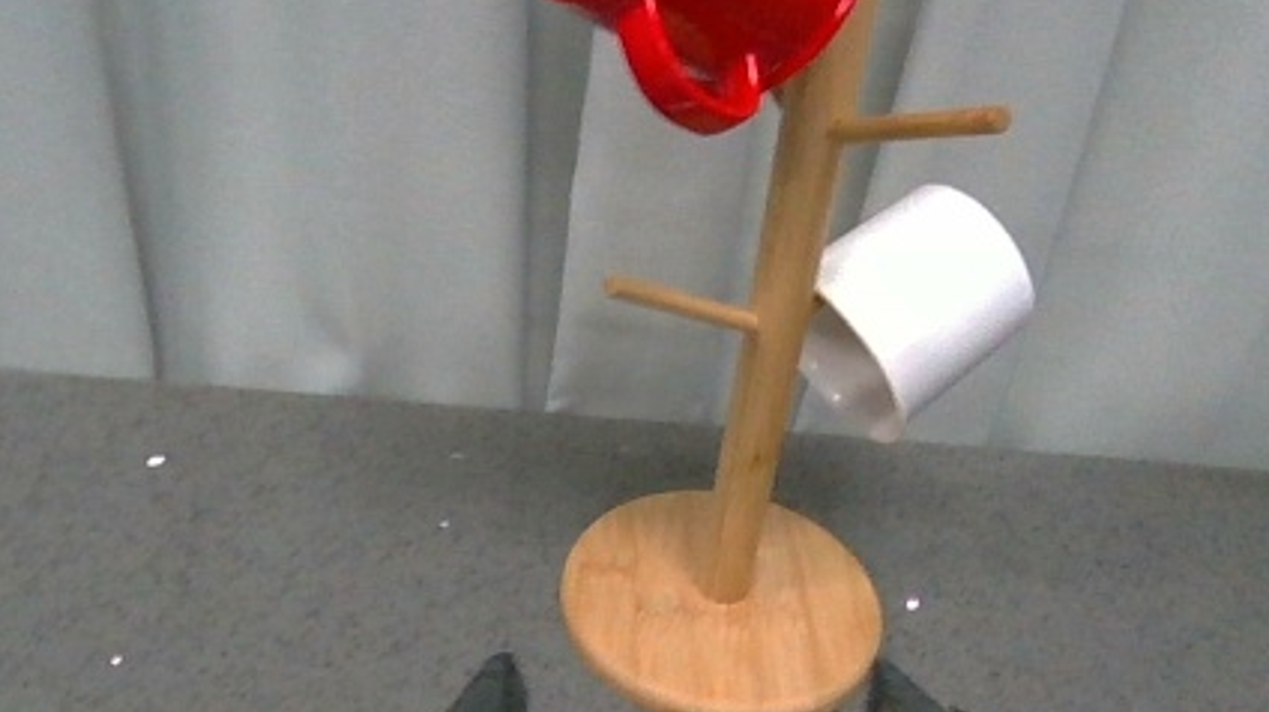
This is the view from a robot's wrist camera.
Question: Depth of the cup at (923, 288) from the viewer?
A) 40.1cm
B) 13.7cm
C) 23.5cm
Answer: A)

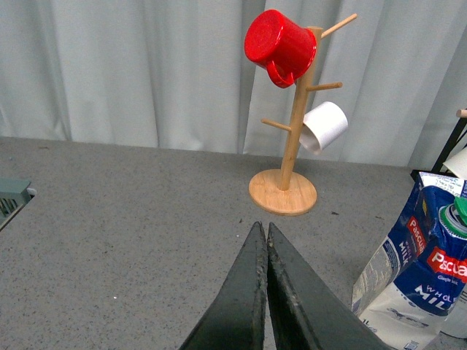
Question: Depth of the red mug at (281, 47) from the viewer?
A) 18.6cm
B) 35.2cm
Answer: B)

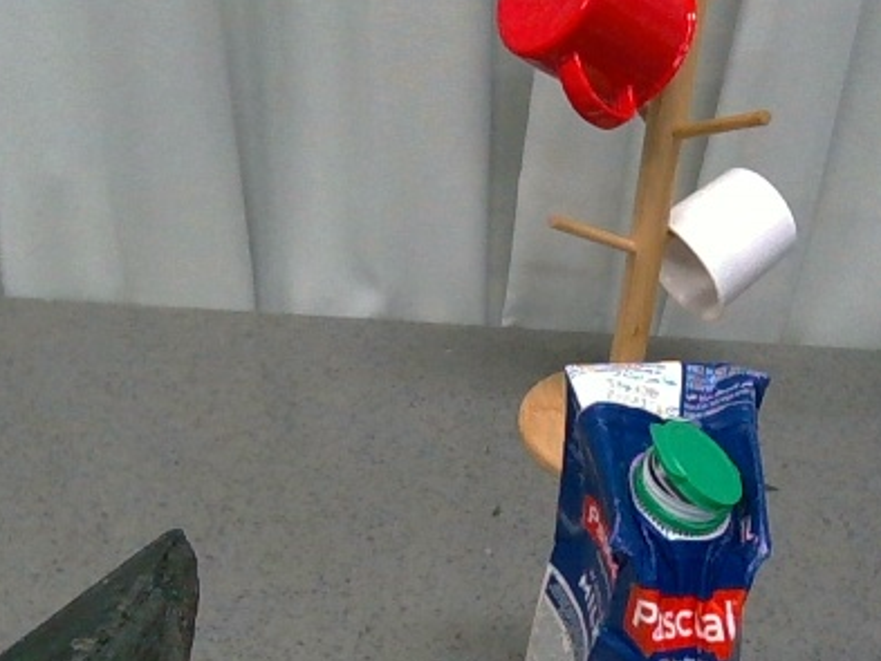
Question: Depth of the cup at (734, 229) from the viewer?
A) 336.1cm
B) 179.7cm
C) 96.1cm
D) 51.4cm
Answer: D)

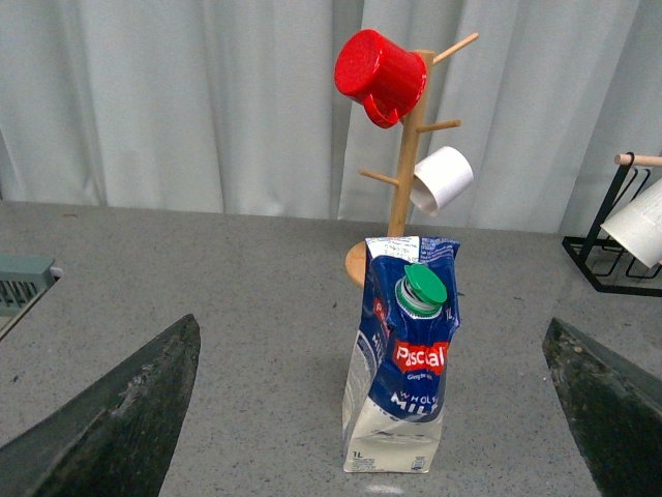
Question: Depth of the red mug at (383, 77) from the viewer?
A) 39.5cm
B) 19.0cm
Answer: A)

